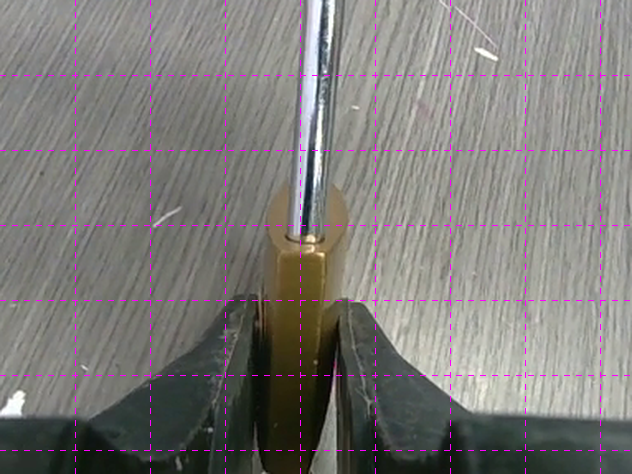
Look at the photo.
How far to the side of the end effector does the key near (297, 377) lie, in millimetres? 2 mm to the right
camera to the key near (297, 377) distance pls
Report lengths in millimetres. Around 115 mm
